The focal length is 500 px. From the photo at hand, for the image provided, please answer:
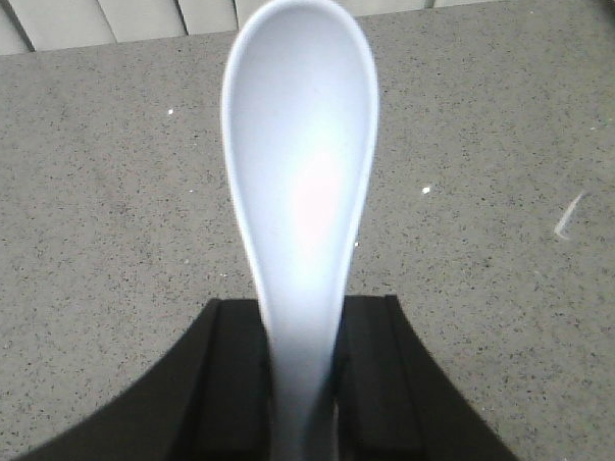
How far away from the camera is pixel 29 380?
15.13 inches

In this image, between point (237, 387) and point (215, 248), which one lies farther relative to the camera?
point (215, 248)

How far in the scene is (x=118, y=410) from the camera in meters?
0.07

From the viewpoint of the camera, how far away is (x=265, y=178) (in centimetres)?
12.0

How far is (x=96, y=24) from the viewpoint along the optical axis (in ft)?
1.83

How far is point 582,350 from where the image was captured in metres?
0.38

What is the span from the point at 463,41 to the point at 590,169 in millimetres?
207

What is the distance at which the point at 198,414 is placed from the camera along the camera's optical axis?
0.08 metres

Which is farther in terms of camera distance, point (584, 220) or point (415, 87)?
point (415, 87)

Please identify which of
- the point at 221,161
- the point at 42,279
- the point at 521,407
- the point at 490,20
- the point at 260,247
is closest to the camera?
the point at 260,247

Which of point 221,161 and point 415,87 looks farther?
point 415,87

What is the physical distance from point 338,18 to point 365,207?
358mm

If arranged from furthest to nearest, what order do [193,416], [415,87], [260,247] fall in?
[415,87]
[260,247]
[193,416]

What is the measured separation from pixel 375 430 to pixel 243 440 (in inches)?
0.74

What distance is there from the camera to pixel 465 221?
0.44 m

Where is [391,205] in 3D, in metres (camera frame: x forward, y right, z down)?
(0.453, 0.075, -0.022)

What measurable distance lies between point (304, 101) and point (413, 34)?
1.679ft

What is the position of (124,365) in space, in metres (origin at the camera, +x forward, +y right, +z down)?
(0.387, -0.138, 0.102)

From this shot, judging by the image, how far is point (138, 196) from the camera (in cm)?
47.0

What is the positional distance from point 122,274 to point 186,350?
36.3 centimetres

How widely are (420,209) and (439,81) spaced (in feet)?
0.56

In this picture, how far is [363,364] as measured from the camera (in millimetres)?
91

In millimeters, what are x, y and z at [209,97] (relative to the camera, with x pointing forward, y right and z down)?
(536, -105, -143)
